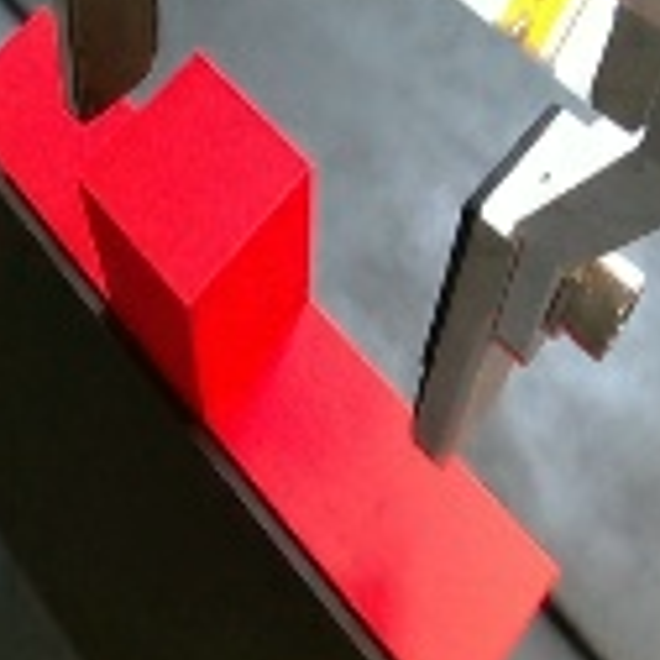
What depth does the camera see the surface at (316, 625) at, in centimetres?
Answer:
Estimated at 14.6 cm.
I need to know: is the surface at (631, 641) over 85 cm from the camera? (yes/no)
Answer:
no
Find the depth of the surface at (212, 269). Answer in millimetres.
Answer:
About 135 mm from the camera.
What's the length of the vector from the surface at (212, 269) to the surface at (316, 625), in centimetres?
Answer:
approx 5.1 cm
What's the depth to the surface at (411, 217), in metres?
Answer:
It's 0.434 m away.
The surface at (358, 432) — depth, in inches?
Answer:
I'd estimate 6.3 in.
